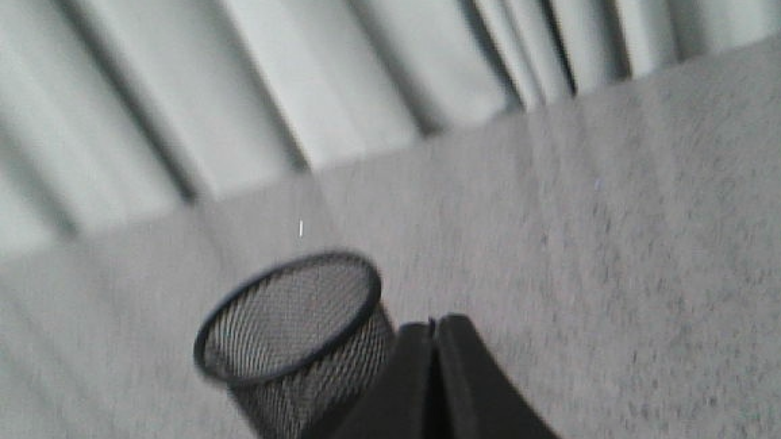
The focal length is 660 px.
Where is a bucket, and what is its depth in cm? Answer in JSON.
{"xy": [291, 331], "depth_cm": 34.4}
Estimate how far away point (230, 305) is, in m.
0.32
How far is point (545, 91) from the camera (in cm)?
68.9
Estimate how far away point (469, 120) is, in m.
0.73
